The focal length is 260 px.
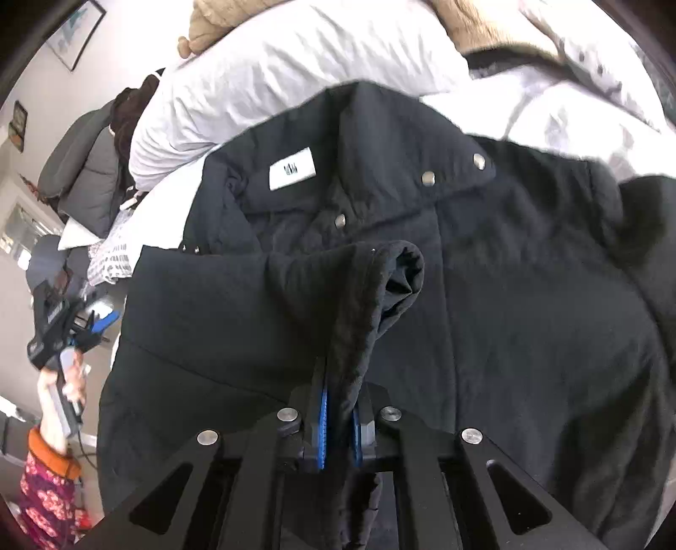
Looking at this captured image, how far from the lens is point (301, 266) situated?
170 mm

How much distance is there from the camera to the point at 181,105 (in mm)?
319

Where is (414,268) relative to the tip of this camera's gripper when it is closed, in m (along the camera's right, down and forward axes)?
(0.038, -0.051, 0.003)

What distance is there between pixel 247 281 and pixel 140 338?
194mm

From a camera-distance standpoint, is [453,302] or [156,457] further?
[156,457]

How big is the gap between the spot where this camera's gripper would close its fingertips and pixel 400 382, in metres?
0.037

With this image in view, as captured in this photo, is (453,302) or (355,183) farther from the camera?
(355,183)

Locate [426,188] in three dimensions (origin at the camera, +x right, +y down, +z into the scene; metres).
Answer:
(0.065, -0.081, 0.178)

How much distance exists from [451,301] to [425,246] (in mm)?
45

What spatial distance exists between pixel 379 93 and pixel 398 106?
0.93 inches

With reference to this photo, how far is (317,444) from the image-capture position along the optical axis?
2.69 inches

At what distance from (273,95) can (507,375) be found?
1.345 feet

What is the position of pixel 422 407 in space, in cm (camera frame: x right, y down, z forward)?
(4.5, 6.1, 12.7)

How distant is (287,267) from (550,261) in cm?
17.6

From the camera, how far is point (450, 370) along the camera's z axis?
0.424ft

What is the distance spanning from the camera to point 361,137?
0.188 meters

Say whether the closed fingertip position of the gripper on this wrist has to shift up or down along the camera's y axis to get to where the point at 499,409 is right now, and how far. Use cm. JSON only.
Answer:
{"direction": "down", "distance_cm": 2.3}

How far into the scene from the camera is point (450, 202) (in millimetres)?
174

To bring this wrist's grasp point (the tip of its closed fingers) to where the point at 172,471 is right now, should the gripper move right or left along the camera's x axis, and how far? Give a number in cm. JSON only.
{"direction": "left", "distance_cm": 4.6}

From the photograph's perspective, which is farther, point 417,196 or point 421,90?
point 421,90

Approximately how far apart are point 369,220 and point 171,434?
0.260 metres

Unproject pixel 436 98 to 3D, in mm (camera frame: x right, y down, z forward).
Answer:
(118, -241, 236)

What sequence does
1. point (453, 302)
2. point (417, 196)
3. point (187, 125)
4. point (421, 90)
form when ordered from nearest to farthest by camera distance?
point (453, 302) < point (417, 196) < point (421, 90) < point (187, 125)

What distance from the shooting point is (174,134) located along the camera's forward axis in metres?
0.378

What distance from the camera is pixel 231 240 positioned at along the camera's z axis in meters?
0.258

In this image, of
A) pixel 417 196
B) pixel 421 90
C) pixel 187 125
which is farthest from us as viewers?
pixel 187 125

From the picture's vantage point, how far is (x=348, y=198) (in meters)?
0.202
